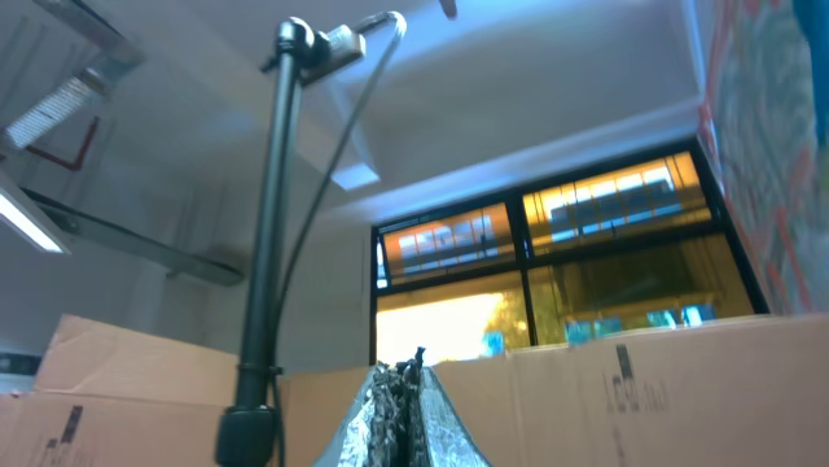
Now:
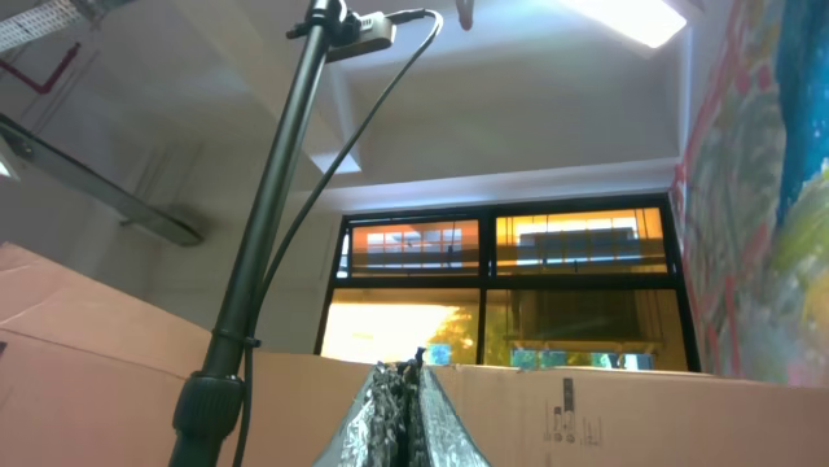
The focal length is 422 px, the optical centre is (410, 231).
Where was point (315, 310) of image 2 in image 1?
[363, 323]
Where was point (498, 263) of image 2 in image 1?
[533, 243]
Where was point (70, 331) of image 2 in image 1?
[136, 385]
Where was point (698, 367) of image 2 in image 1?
[766, 308]
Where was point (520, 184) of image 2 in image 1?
[539, 159]
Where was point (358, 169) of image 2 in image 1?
[376, 178]
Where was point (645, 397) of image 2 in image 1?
[705, 351]
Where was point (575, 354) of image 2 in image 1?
[631, 318]
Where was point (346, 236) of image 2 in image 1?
[378, 245]
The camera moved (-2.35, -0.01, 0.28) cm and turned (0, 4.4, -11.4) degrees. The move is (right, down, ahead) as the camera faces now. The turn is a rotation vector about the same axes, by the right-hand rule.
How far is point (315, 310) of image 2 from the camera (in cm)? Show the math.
Same point in image 1: (363, 323)
Lens distortion: small
With the camera's turn undone = (363, 323) rotated by (0, -4.4, 11.4) degrees = (312, 310)
Parallax in x = 312 - 315 = -3 px, too small to triangulate
Depth by eye: about 325.2 cm
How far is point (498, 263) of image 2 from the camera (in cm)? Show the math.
Same point in image 1: (533, 243)
Lens distortion: small
With the camera's turn undone = (533, 243) rotated by (0, -4.4, 11.4) degrees = (494, 263)
Parallax in x = 494 - 498 = -4 px, too small to triangulate
Depth by eye: about 307.1 cm
